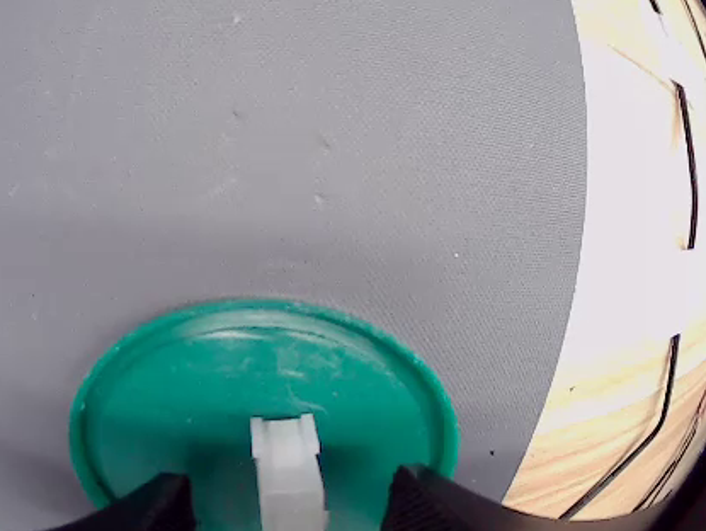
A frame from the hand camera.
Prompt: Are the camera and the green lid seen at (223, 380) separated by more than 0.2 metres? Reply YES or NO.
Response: NO

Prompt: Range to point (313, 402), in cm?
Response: Maybe 9.0 centimetres.

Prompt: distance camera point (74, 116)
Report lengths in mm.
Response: Depth: 77 millimetres.

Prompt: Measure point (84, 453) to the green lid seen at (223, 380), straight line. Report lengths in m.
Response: Best guess: 0.041 metres.

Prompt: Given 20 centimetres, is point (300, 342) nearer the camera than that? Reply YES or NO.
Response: YES

